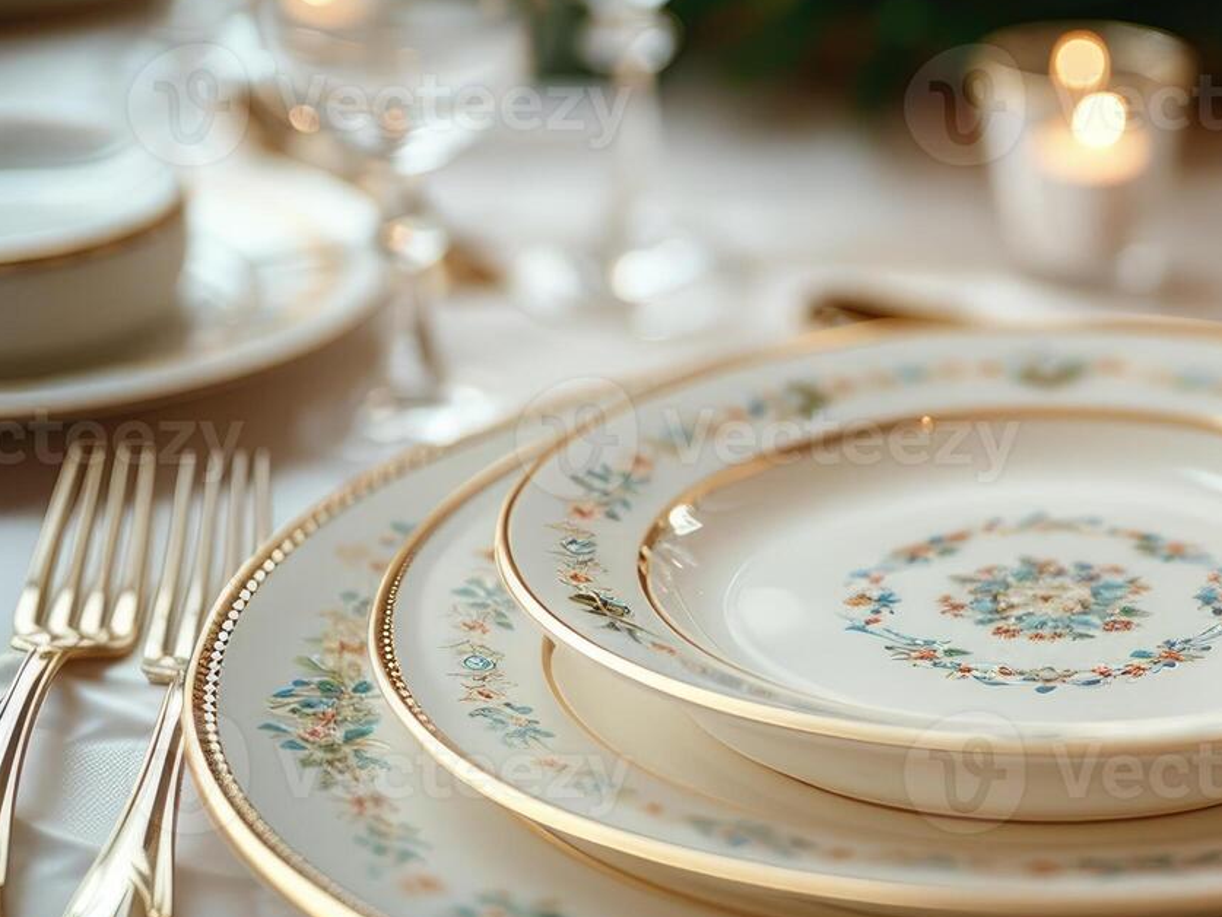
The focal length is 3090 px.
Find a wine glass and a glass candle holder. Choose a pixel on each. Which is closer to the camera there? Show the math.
Wine glass: at (402, 85), depth ≈ 73.7 cm
Glass candle holder: at (1084, 145), depth ≈ 84.1 cm
Comparison: 73.7 < 84.1
Closer: wine glass
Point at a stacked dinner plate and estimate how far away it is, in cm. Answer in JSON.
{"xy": [1053, 710], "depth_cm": 55.0}
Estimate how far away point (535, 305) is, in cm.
82.5
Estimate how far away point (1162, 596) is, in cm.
59.8
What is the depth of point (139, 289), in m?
0.727
